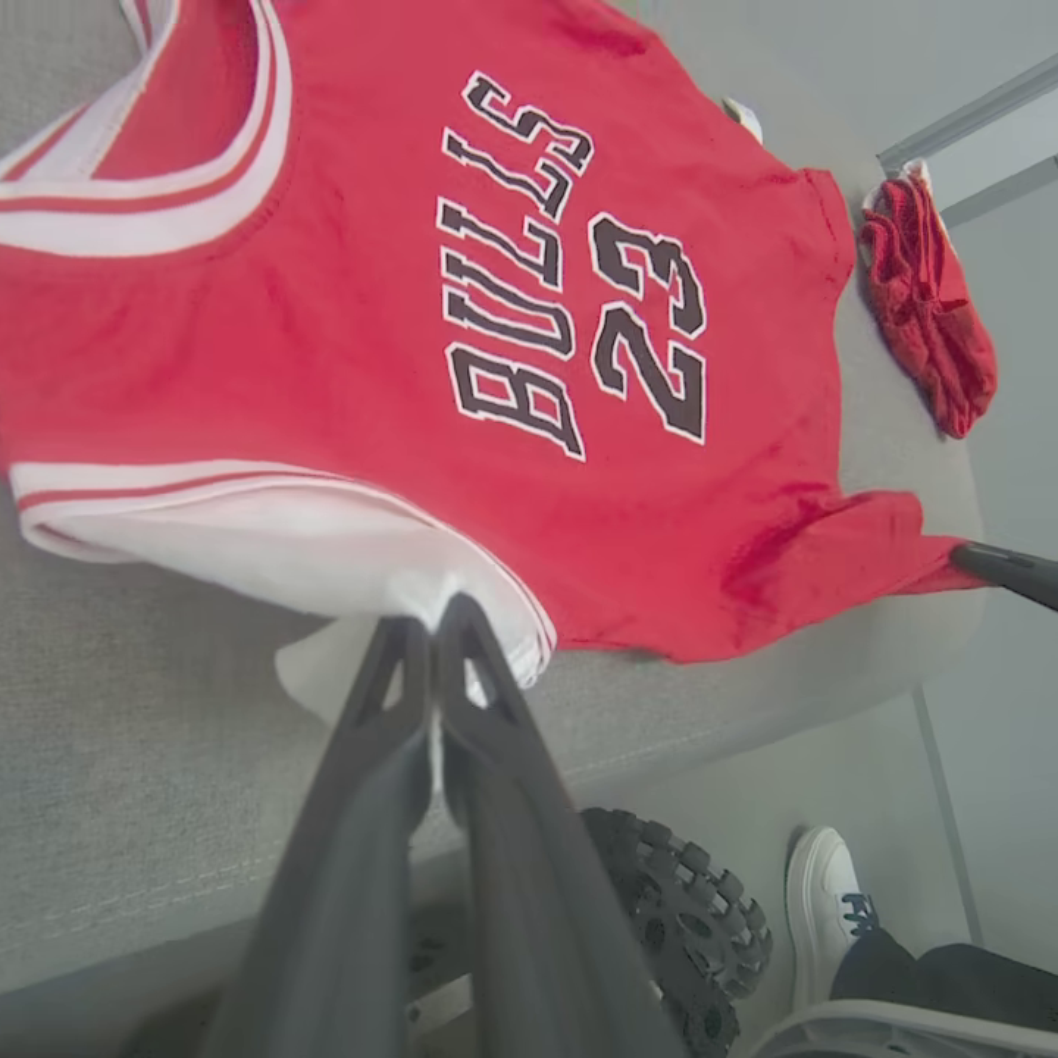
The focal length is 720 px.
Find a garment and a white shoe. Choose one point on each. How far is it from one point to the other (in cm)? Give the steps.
Garment: at (406, 274), depth ≈ 23.6 cm
White shoe: at (830, 908), depth ≈ 92.3 cm
Offset across the image ≈ 75.6 cm
Depth offset = 92.3 - 23.6 = 68.7 cm
Total distance = √(offset across the image² + depth offset²) = √(75.6² + 68.7²) = 102.2 cm
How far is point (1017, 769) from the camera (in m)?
1.093
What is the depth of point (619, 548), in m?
0.288
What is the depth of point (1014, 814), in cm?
109.8
